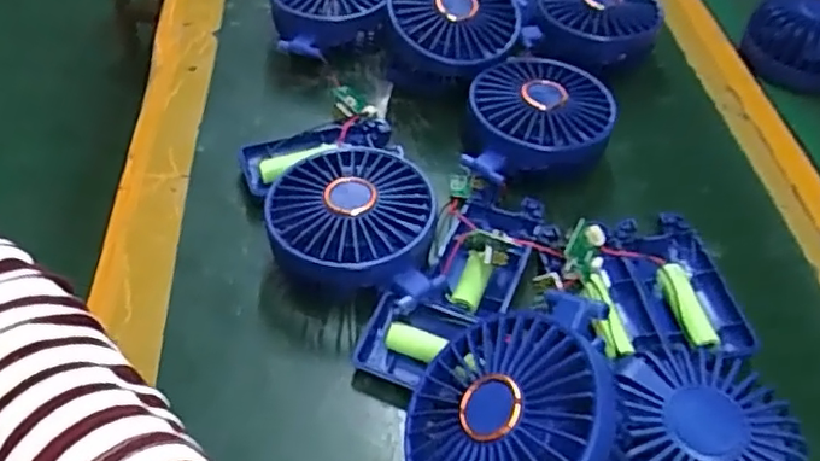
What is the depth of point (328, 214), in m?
0.378
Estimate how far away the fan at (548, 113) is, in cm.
43.6
